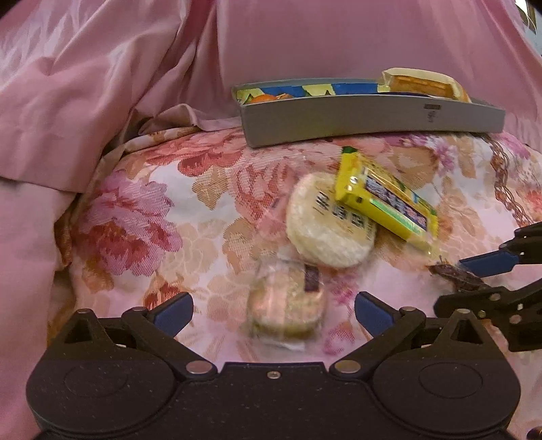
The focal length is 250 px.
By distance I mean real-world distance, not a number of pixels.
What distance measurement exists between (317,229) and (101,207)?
173mm

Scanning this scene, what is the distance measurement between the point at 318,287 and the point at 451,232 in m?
0.14

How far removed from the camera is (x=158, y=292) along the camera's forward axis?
170 mm

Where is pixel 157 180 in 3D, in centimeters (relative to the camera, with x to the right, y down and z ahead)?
(-9.0, -4.2, 17.9)

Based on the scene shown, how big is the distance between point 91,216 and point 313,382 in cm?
20.9

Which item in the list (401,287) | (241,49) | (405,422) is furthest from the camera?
(241,49)

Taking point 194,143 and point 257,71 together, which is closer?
point 194,143

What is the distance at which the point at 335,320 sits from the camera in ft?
0.50

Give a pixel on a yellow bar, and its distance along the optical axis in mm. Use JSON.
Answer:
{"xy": [386, 203], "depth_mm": 171}

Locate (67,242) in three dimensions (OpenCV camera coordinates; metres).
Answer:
(-0.182, 0.008, 0.169)

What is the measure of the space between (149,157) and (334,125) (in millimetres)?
162

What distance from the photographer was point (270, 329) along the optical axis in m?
0.13

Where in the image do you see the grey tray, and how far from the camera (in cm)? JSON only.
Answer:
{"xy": [373, 118], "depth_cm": 18.7}

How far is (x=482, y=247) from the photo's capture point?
174 millimetres

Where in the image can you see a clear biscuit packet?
(288, 305)

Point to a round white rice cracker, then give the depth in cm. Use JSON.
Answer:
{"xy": [325, 234], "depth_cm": 16.0}

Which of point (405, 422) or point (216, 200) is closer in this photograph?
point (405, 422)

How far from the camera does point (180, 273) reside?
0.576 feet

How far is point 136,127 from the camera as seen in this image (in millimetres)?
228

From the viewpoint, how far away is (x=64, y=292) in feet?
0.51

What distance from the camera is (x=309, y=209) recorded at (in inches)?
6.25
